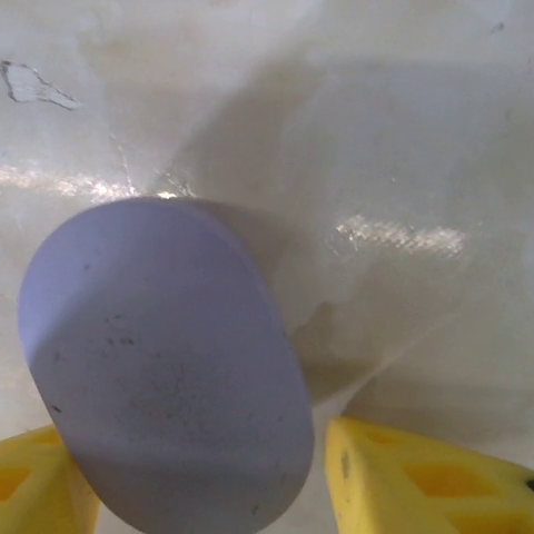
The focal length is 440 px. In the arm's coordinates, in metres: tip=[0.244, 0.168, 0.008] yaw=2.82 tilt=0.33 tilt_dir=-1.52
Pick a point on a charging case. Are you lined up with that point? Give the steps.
Charging case: at (164, 367)
Going straight down, the gripper lands at: (216, 437)
Error right in the picture ~ -0.005 m
Error up in the picture ~ 0.024 m
Picture right, in the arm's axes = (cos(yaw), sin(yaw)) = (cos(2.82), sin(2.82)) = (-0.949, 0.316)
Picture up, in the arm's axes = (-sin(yaw), cos(yaw)) = (-0.316, -0.949)
Move = error right * picture right + error up * picture up = -0.005 * (-0.949, 0.316) + 0.024 * (-0.316, -0.949) = (-0.003, -0.024) m
Goal = tip + move = (0.244, 0.168) + (-0.003, -0.024) = (0.241, 0.144) m
Distance to move = sqrt((-0.003)**2 + (-0.024)**2) = 0.024 m
Lined up (within 0.02 m)? 0.024 >= 0.02, so no
